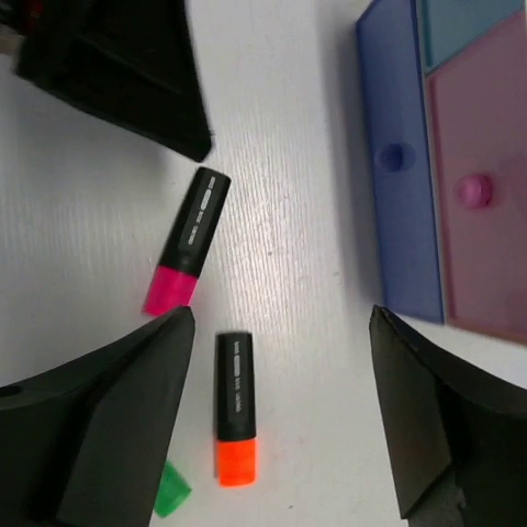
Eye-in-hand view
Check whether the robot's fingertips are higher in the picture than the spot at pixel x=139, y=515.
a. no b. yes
b
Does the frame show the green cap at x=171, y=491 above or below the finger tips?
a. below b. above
a
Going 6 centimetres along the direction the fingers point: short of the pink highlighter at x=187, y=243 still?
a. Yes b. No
a
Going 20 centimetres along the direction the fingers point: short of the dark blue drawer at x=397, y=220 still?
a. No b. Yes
a
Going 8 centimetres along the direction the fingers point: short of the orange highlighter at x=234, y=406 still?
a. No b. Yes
a
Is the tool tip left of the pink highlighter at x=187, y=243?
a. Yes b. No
b
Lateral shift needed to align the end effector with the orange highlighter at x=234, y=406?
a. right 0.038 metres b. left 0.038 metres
b
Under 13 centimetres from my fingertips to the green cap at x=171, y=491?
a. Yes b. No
b
